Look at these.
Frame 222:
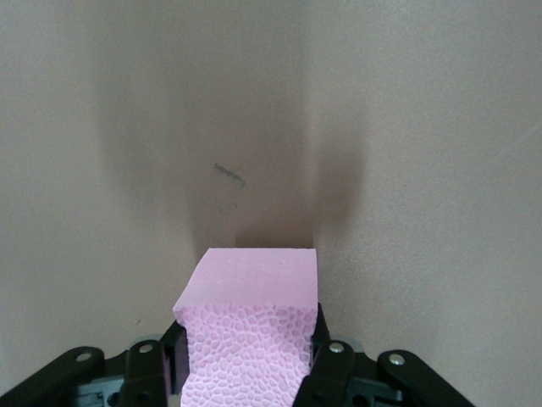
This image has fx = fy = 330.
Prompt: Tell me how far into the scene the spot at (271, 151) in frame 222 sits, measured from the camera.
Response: Depth: 178 mm.

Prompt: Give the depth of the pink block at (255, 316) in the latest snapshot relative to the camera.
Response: I'd estimate 126 mm.

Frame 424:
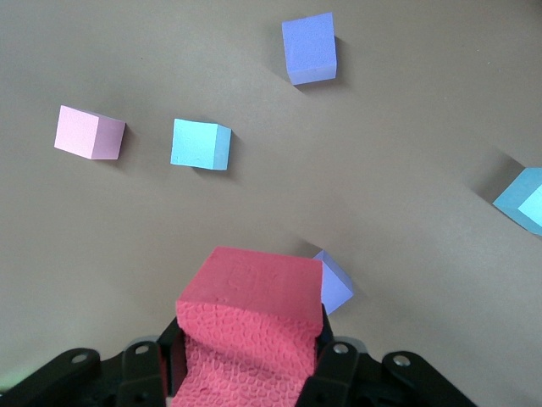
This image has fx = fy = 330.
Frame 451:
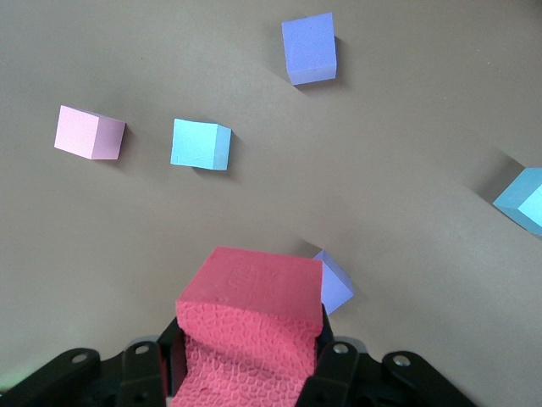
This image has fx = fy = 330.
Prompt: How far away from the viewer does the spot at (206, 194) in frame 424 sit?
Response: Roughly 496 mm from the viewpoint.

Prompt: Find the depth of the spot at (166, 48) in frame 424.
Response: Close to 478 mm.

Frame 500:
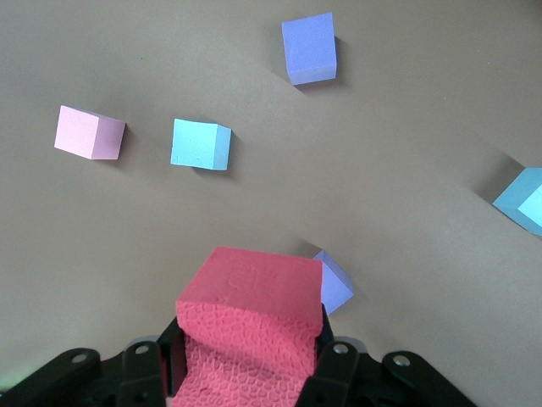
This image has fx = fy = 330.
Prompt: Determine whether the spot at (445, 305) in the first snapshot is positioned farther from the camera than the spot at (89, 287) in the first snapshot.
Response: nope

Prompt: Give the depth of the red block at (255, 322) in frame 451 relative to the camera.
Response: About 130 mm.

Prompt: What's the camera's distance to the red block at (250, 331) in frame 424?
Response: Roughly 131 mm.

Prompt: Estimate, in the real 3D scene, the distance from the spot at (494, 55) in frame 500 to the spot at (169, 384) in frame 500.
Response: It comes to 504 mm.

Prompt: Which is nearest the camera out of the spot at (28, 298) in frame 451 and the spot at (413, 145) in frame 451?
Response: The spot at (413, 145) in frame 451 is closer.

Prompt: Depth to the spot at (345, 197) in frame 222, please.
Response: That's 178 mm.

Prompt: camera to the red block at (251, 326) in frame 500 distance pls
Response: The red block at (251, 326) in frame 500 sits about 128 mm away.

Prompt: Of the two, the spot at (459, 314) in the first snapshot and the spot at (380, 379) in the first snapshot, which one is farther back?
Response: It's the spot at (459, 314) in the first snapshot.

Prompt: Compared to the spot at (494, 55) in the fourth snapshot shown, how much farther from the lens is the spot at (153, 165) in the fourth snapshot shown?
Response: The spot at (153, 165) in the fourth snapshot shown is farther by 90 mm.

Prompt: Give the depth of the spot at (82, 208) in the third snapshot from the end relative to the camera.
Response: Close to 531 mm.

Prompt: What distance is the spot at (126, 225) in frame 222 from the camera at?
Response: About 202 mm.

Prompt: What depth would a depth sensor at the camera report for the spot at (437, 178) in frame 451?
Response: Approximately 441 mm.

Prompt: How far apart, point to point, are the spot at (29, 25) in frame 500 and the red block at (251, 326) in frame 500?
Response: ~624 mm

